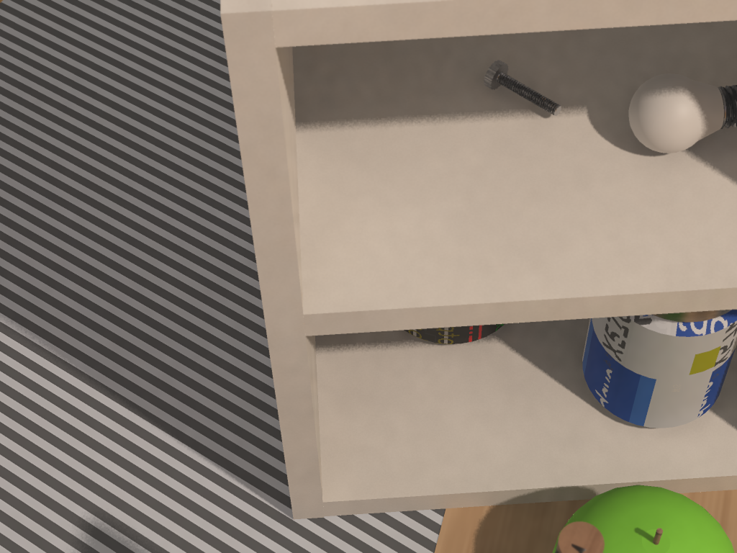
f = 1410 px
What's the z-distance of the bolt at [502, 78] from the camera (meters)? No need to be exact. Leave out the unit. 0.58
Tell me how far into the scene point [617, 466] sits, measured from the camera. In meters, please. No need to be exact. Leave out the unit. 0.65
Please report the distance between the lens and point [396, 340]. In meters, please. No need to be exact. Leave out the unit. 0.69
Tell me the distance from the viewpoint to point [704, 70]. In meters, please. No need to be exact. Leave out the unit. 0.59
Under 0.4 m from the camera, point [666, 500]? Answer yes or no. no
